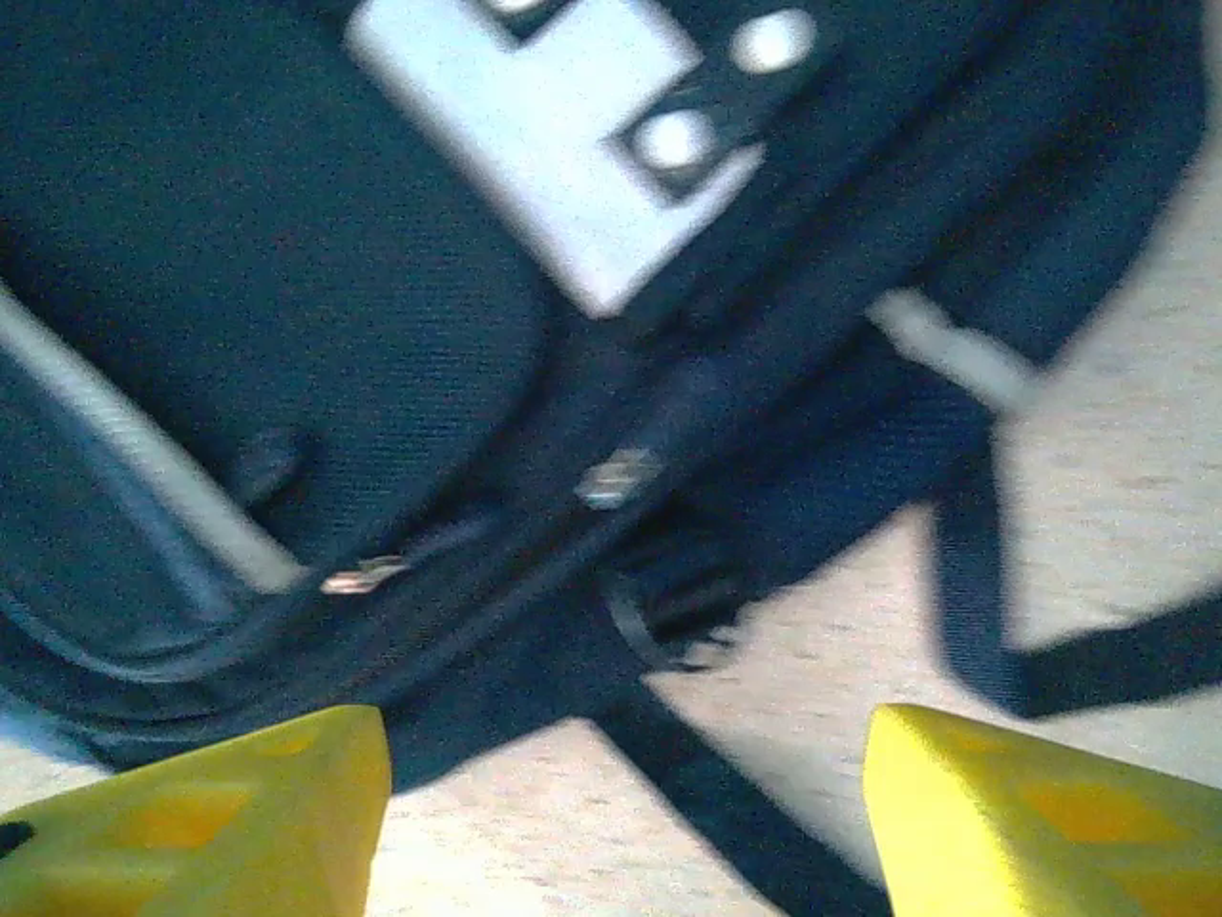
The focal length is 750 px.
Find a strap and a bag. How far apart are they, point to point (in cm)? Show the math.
Strap: at (795, 870), depth ≈ 22.9 cm
Bag: at (461, 344), depth ≈ 19.0 cm
Offset in the image plane ≈ 18.2 cm
Depth offset = 22.9 - 19.0 = 3.9 cm
Total distance = √(offset in the image plane² + depth offset²) = √(18.2² + 3.9²) = 18.6 cm
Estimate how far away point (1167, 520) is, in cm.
22.2
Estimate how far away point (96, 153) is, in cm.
20.3
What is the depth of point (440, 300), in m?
0.191
